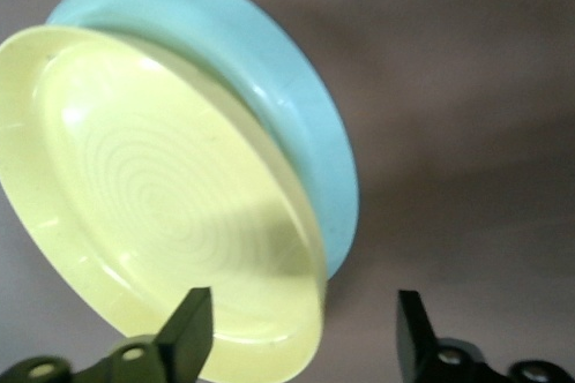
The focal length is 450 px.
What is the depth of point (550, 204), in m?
0.155
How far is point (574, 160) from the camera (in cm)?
14.5
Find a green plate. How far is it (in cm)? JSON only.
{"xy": [155, 186], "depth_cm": 21.3}
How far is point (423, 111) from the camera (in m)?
0.161
